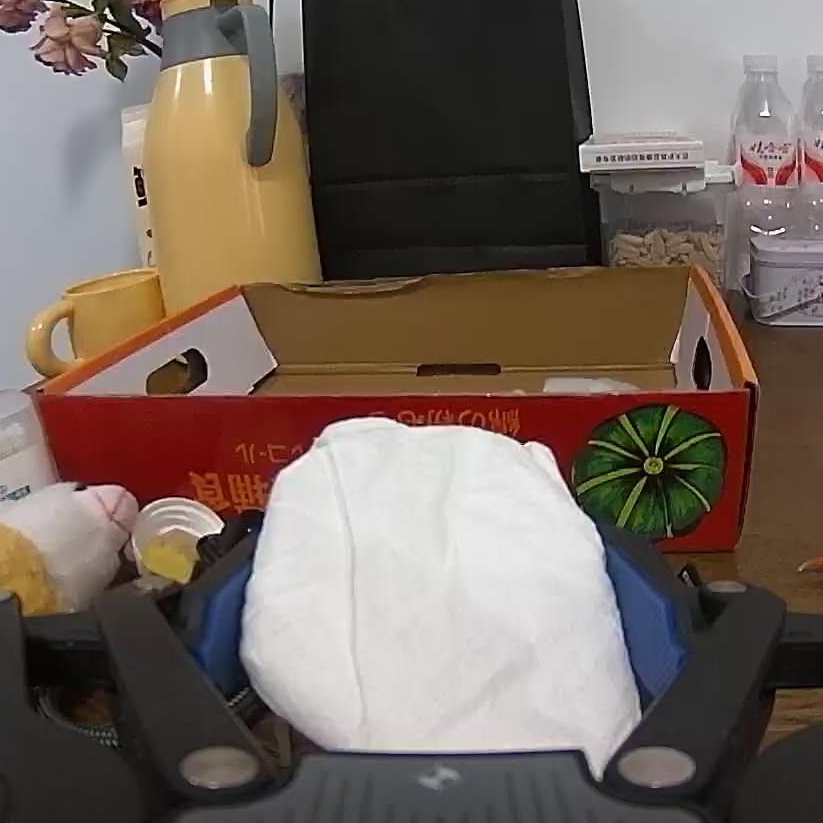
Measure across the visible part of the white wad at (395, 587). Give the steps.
True size: about 5.4 cm
Opposite edges: (252, 573), (617, 609)
Size in the image = sqrt((617 - 252)^2 + (609 - 573)^2) = 367 px
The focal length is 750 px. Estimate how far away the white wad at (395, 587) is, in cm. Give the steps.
Depth = focal length * true size / size in the image = 750 * 5.4 / 367 = 11.0 cm
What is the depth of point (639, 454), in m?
0.268
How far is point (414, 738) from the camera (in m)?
0.089
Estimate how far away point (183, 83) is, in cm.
53.5
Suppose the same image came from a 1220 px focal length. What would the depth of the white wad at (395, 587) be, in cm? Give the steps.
Depth = focal length * true size / size in the image = 1220 * 5.4 / 367 = 18.0 cm
